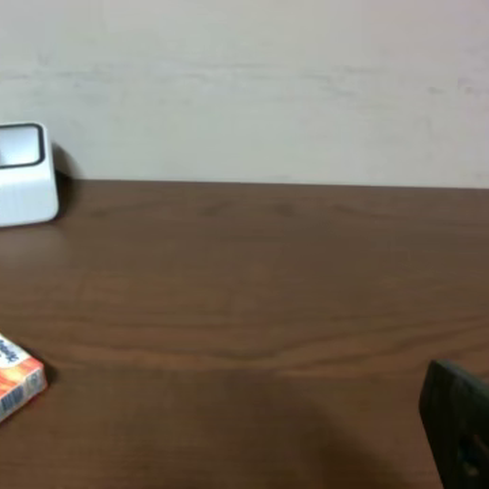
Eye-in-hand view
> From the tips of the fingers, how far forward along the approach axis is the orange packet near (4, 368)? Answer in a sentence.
The forward distance from the fingertips along the gripper's axis to the orange packet near (4, 368) is 14.9 centimeters.
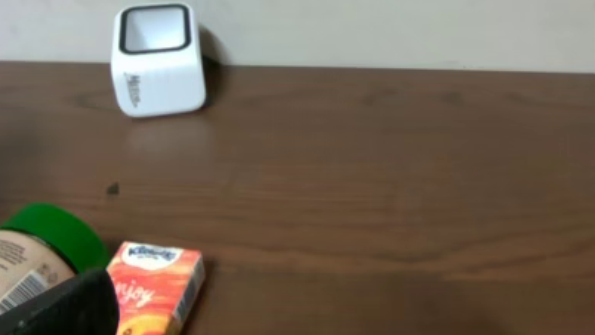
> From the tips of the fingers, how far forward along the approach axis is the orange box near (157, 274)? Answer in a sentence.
The forward distance from the fingertips along the gripper's axis to the orange box near (157, 274) is 14.7 centimeters.
